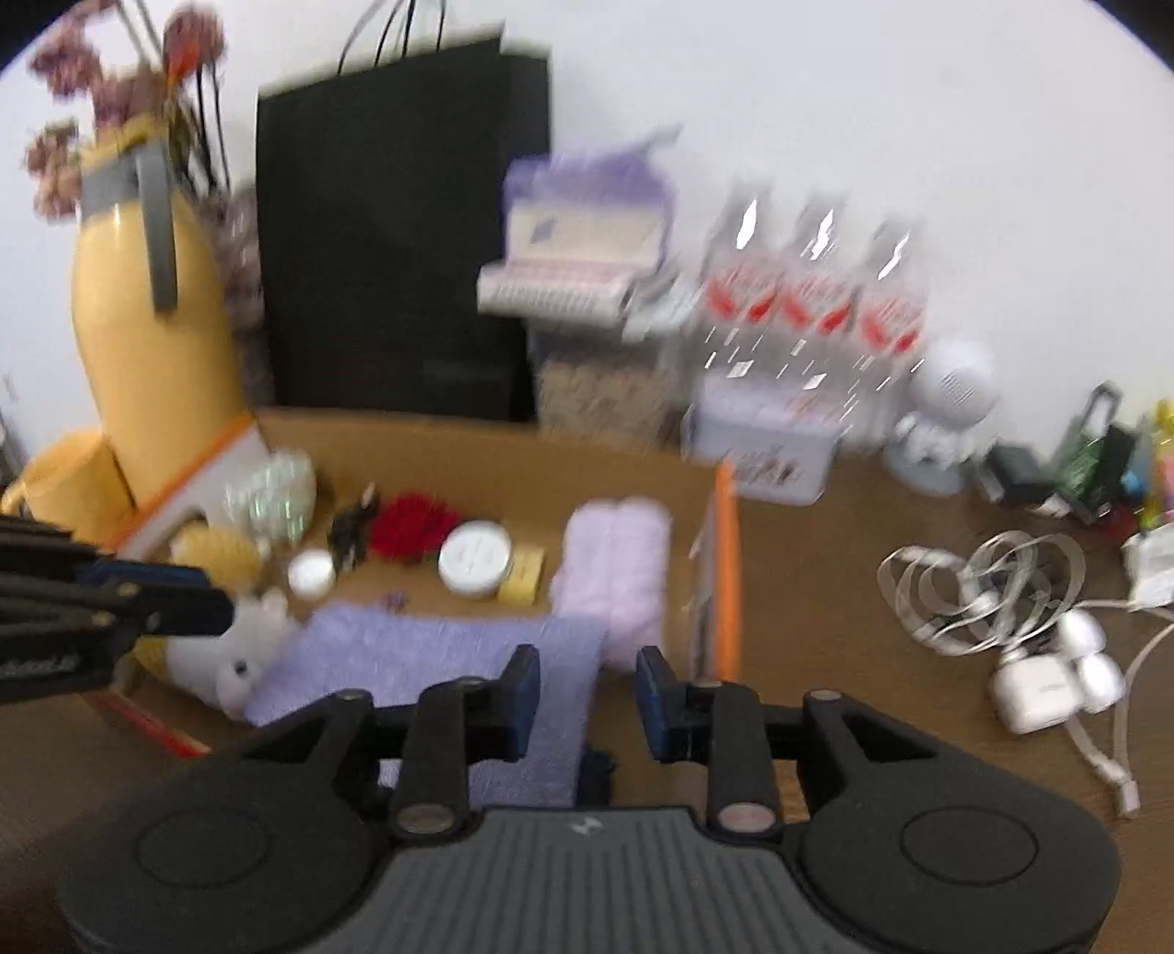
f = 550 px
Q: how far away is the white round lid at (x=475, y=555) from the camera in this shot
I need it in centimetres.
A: approximately 29.2 cm
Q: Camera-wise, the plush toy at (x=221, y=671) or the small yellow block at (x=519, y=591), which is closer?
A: the plush toy
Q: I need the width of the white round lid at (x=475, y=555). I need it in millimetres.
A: approximately 39 mm
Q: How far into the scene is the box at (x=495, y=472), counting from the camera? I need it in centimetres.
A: approximately 31.7 cm
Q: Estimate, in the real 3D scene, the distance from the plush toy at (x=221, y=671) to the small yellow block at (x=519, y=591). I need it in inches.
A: approximately 6.3 in
